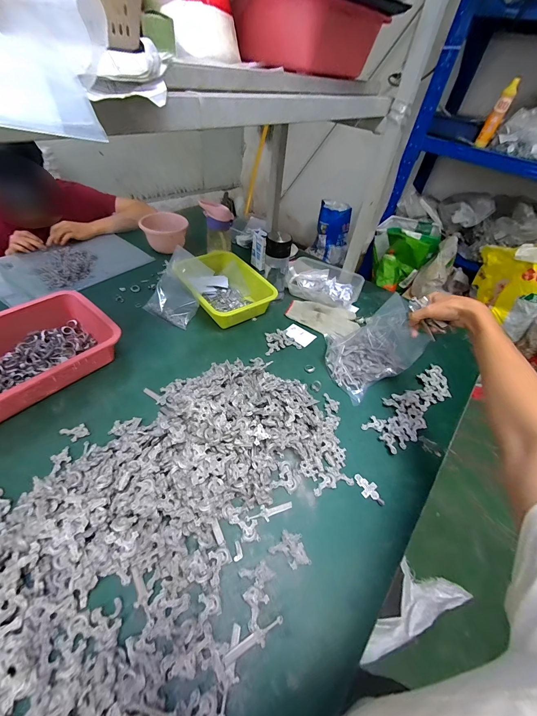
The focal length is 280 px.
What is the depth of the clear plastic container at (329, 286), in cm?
88.2
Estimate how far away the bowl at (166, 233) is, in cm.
92.6
